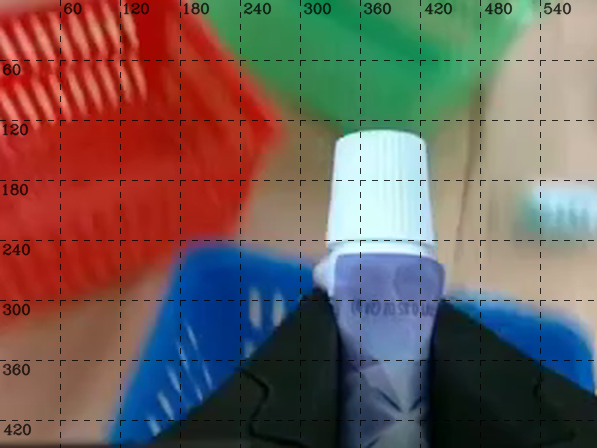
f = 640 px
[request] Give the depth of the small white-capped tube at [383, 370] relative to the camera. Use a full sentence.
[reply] By my estimate, the small white-capped tube at [383, 370] is 8.5 cm from the camera.
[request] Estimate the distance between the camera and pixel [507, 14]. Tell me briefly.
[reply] The distance from the camera to pixel [507, 14] is 29.0 cm.
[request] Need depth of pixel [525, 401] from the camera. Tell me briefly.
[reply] Along the camera's viewing axis, pixel [525, 401] is 6.6 cm out.
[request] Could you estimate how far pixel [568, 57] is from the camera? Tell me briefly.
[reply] The camera is separated from pixel [568, 57] by 34.8 cm.
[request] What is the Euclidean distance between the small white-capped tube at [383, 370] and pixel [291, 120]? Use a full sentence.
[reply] The straight-line distance between the small white-capped tube at [383, 370] and pixel [291, 120] is 22.3 cm.
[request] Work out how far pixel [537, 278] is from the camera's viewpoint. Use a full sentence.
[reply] Relative to the camera, pixel [537, 278] sits at a depth of 25.1 cm.
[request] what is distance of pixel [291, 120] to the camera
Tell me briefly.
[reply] Pixel [291, 120] has a depth from the camera of 29.7 cm.
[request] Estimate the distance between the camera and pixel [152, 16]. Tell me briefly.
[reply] Pixel [152, 16] lies at roughly 26.7 cm from the camera.
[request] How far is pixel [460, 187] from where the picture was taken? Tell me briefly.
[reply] Along the camera's viewing axis, pixel [460, 187] is 27.9 cm out.
